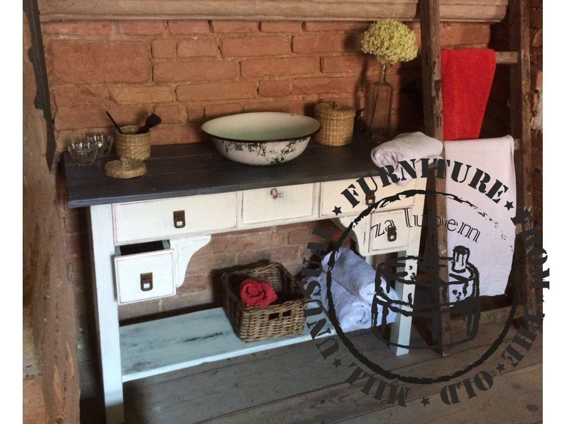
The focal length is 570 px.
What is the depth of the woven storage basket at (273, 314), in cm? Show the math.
Edge pixels: (222, 300), (306, 300)
Physical size ≈ 31.4 cm
Size in pixels = 306 - 222 = 84 px
Distance = focal length × physical size / size in pixels = 570 × 31.4 / 84 = 213.1 cm
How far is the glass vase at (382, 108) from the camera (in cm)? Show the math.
Edge pixels: (384, 63), (378, 143)
Physical size ≈ 31.0 cm
Size in pixels = √((384 - 378)² + (143 - 63)²) = 80 px
Distance = focal length × physical size / size in pixels = 570 × 31.0 / 80 = 220.9 cm
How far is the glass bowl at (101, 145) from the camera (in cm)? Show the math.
Edge pixels: (85, 139), (113, 139)
Physical size ≈ 9.6 cm
Size in pixels = 113 - 85 = 28 px
Distance = focal length × physical size / size in pixels = 570 × 9.6 / 28 = 195.4 cm
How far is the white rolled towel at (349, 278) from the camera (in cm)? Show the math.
Edge pixels: (325, 255), (375, 292)
Physical size ≈ 25.0 cm
Size in pixels = √((375 - 325)² + (292 - 255)²) = 62 px
Distance = focal length × physical size / size in pixels = 570 × 25.0 / 62 = 229.8 cm
